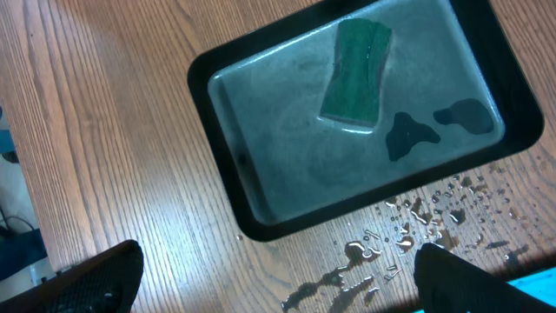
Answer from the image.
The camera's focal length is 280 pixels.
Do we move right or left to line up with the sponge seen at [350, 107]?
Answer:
right
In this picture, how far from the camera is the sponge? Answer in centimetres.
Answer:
25.8
